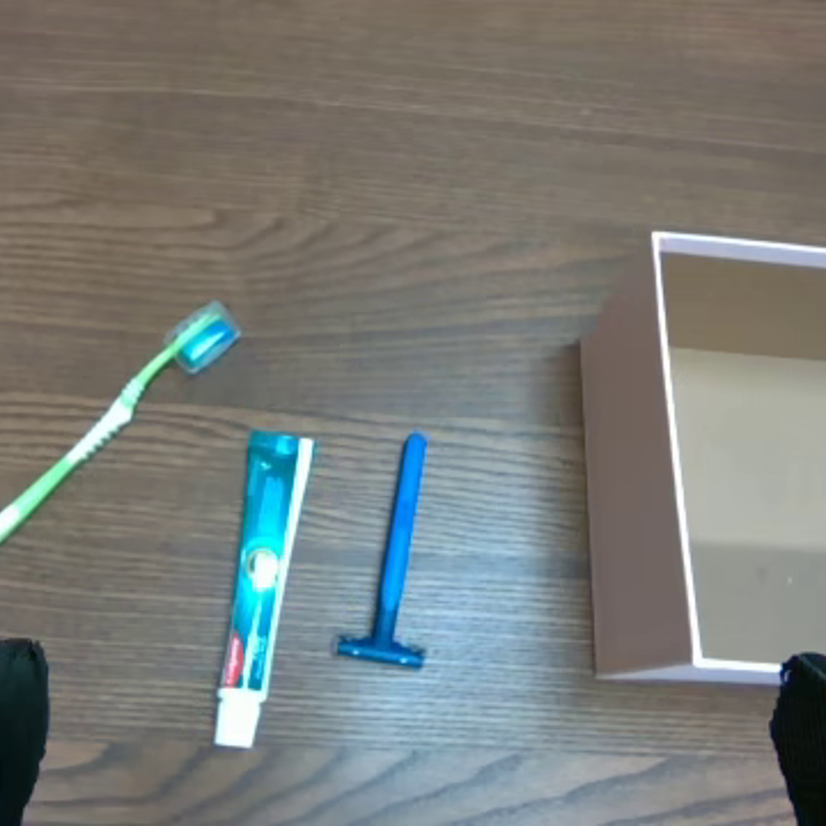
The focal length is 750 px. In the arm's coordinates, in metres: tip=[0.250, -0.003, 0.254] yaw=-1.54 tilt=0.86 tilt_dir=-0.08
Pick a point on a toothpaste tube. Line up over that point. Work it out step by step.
Toothpaste tube: pixel (278, 471)
Where the gripper would land: (337, 713)
Gap right in the picture ~ -0.035 m
Gap up in the picture ~ 0.110 m
Picture right, in the arm's axes = (cos(yaw), sin(yaw)) = (cos(-1.54), sin(-1.54)) = (0.031, -1.000)
Picture up, in the arm's axes = (-sin(yaw), cos(yaw)) = (1.000, 0.031)
Move = gap right * picture right + gap up * picture up = -0.035 * (0.031, -1.000) + 0.110 * (1.000, 0.031) = (0.109, 0.038) m
Goal = tip + move = (0.250, -0.003) + (0.109, 0.038) = (0.359, 0.035) m
Length of the move = sqrt(0.109**2 + 0.038**2) = 0.115 m
Lined up before moving (within 0.02 m)? 0.115 >= 0.02, so no
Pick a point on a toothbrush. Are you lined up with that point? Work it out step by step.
Toothbrush: pixel (207, 333)
Where the gripper would land: (337, 713)
Gap right in the picture ~ -0.076 m
Gap up in the picture ~ 0.182 m
Picture right, in the arm's axes = (cos(yaw), sin(yaw)) = (cos(-1.54), sin(-1.54)) = (0.031, -1.000)
Picture up, in the arm's axes = (-sin(yaw), cos(yaw)) = (1.000, 0.031)
Move = gap right * picture right + gap up * picture up = -0.076 * (0.031, -1.000) + 0.182 * (1.000, 0.031) = (0.180, 0.082) m
Goal = tip + move = (0.250, -0.003) + (0.180, 0.082) = (0.430, 0.079) m
Length of the move = sqrt(0.180**2 + 0.082**2) = 0.198 m
Lined up (within 0.02 m)? 0.198 >= 0.02, so no
